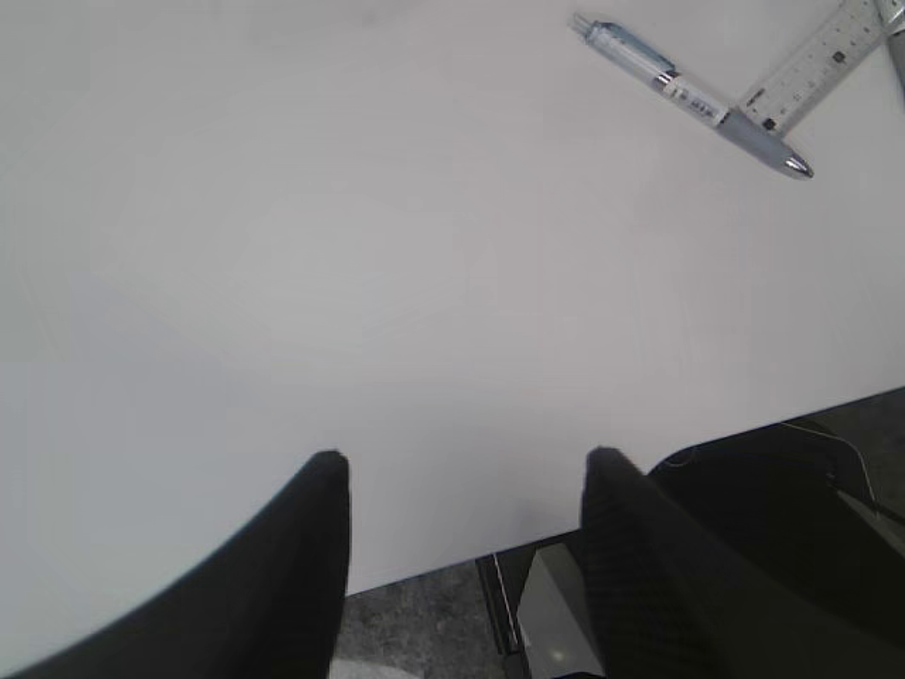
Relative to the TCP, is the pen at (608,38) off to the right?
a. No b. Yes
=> b
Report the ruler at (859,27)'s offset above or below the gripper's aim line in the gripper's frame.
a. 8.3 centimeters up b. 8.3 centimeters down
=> a
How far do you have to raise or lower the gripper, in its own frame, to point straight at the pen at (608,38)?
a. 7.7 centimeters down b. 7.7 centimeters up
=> b
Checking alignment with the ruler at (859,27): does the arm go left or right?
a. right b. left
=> a
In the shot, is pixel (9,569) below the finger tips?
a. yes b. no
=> a
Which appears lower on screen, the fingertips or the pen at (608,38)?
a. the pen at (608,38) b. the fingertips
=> b
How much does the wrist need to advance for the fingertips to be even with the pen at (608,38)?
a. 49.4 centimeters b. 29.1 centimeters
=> b
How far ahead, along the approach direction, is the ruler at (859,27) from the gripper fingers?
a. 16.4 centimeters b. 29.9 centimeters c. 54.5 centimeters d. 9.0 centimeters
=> b
